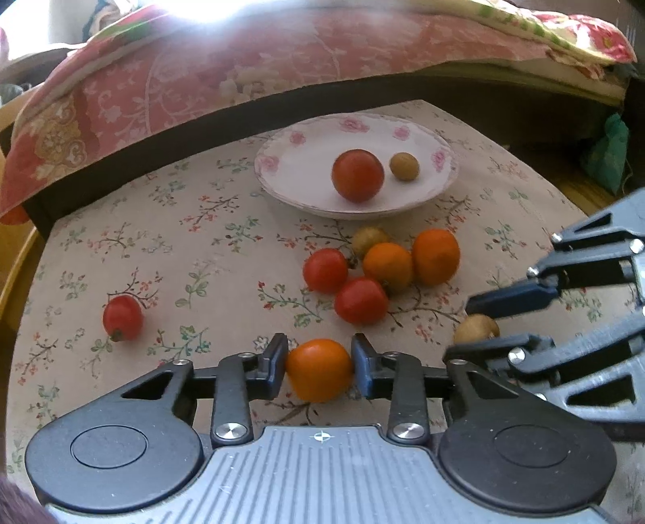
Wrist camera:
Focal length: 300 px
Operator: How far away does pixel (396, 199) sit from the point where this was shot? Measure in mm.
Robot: 243 mm from the camera.
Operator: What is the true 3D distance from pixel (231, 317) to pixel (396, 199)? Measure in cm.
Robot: Approximately 16.1 cm.
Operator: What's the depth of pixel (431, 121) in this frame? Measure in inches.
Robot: Around 14.0 in.
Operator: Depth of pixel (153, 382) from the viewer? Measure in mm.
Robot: I'd say 80 mm.
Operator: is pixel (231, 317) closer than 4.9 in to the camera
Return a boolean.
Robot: False
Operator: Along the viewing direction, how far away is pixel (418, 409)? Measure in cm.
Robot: Looks like 6.9 cm.
